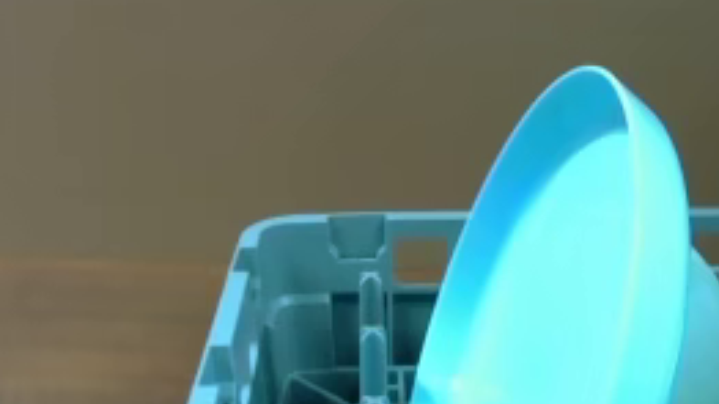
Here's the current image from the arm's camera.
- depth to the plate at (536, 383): 12.3 inches
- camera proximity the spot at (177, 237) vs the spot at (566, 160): the spot at (566, 160)
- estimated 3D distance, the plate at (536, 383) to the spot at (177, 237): 15.9 inches
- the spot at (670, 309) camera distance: 7.6 inches
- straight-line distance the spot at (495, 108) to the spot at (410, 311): 7.6 inches
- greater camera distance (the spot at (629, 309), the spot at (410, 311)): the spot at (410, 311)
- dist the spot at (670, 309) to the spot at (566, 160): 5.0 inches
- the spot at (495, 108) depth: 23.6 inches
